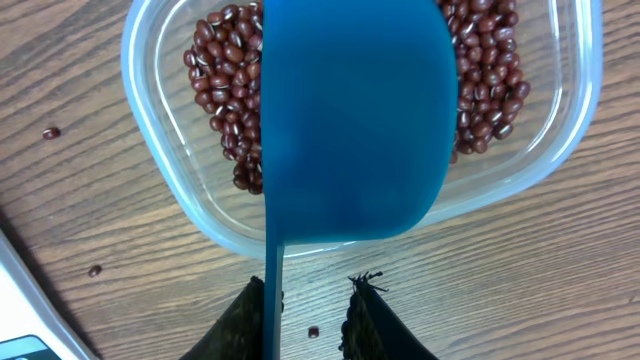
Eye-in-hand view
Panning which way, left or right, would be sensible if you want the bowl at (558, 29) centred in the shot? right
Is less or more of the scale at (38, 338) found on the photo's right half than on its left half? less
